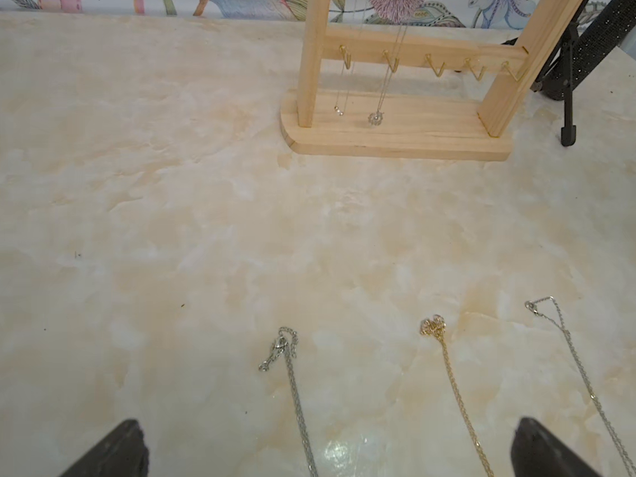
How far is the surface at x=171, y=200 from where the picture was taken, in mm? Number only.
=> 306
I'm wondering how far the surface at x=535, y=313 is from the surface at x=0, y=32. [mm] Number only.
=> 579
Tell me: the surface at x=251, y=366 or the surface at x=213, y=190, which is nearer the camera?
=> surface at x=251, y=366
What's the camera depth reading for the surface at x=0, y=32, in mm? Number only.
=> 404
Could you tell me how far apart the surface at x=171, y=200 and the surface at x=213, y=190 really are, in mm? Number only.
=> 33
